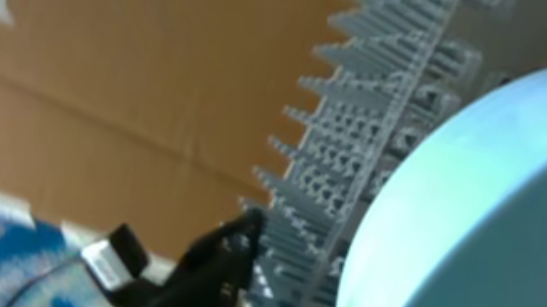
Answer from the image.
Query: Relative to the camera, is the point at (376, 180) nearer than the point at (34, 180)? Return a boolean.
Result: True
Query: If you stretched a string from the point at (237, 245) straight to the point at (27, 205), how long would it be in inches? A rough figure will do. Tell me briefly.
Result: The distance of the point at (237, 245) from the point at (27, 205) is about 26in.
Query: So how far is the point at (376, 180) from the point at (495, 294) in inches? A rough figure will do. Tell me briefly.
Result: Measured point to point, the point at (376, 180) and the point at (495, 294) are 13in apart.
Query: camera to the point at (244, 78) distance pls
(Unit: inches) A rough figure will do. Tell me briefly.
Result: Measured from the camera, the point at (244, 78) is 39in away.
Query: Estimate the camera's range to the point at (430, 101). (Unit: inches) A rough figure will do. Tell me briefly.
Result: Looking through the camera, the point at (430, 101) is about 17in away.
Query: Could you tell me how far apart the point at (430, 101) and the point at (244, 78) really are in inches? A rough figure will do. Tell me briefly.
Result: The distance of the point at (430, 101) from the point at (244, 78) is about 23in.
